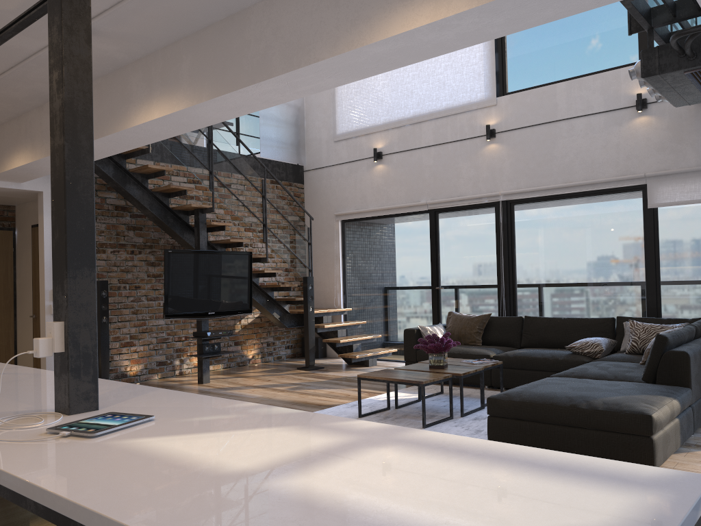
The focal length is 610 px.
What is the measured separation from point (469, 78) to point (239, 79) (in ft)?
15.8

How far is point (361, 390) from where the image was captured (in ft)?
20.4

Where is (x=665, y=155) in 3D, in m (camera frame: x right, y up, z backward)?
(3.19, 1.19, -6.16)

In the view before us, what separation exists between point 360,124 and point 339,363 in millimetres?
3396

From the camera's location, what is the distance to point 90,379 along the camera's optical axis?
196 centimetres

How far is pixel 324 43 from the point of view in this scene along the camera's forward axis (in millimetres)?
3037

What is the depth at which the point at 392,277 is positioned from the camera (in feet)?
27.7

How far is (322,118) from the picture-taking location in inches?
362

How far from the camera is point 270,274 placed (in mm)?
7803

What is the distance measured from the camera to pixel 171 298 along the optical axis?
647cm

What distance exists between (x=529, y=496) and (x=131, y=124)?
12.7 feet

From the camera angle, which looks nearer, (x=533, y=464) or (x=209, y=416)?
(x=533, y=464)

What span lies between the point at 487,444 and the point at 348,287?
7.52m

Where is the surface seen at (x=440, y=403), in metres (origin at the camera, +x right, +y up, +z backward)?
(0.80, -1.17, -5.41)

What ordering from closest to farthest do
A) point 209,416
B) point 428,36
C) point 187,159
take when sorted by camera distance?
point 209,416 < point 428,36 < point 187,159

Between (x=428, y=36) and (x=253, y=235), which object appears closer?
(x=428, y=36)

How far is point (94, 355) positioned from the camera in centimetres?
198

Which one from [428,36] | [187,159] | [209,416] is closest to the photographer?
[209,416]

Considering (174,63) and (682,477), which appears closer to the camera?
(682,477)

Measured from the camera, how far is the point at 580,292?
679 centimetres

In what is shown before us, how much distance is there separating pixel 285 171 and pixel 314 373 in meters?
3.26

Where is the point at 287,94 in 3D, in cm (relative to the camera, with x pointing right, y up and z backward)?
(-37, 105, -357)

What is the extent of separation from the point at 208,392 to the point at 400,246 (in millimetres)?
3370
